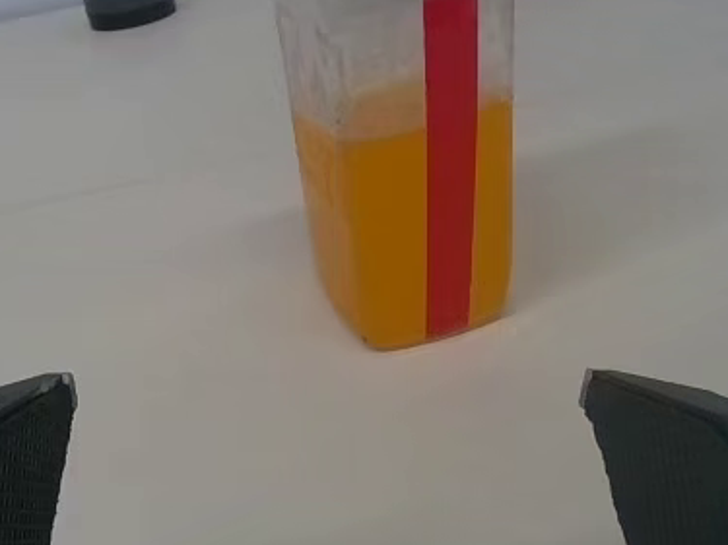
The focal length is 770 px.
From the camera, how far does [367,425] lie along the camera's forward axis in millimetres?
185

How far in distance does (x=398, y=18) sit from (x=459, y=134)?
0.030 meters

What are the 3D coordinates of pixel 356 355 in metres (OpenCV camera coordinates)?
(-0.002, 0.023, 0.209)

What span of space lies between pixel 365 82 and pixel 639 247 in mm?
110

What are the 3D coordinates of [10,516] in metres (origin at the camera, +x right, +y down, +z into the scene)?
(-0.036, 0.025, 0.073)

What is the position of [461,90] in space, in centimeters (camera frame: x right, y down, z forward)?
(2.1, -3.9, 17.4)

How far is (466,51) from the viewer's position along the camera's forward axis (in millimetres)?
170

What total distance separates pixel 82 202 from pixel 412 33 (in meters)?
0.194

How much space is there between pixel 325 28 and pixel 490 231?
2.54 inches

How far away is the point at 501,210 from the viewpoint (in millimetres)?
194

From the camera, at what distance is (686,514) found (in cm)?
8.3

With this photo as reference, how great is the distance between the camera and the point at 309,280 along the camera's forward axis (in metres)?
0.241

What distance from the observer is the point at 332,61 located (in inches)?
6.57

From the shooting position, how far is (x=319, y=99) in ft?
0.586

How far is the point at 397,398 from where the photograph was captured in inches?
7.62

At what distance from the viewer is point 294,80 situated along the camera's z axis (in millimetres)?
195

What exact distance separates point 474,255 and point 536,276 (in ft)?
0.136
